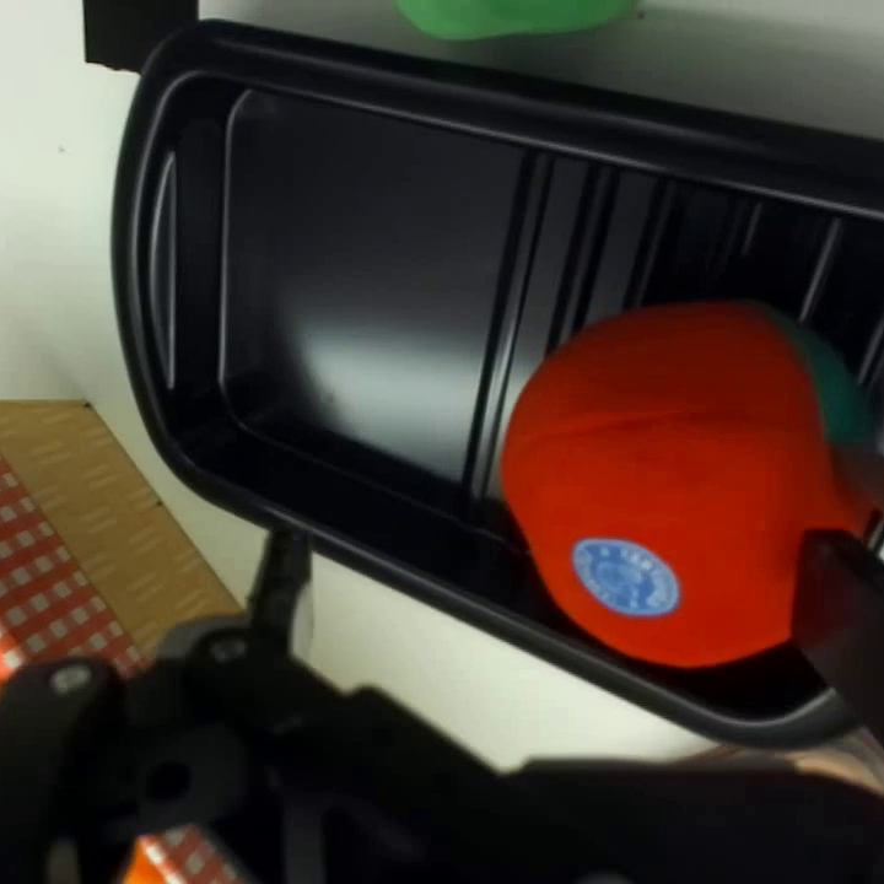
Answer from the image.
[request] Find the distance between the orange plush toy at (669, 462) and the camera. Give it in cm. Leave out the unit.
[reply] 16.5
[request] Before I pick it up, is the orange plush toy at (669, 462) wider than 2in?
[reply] yep
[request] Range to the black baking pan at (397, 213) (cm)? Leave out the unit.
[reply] 26.5
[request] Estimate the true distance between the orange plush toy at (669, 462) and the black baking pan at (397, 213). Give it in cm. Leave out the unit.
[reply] 13.1
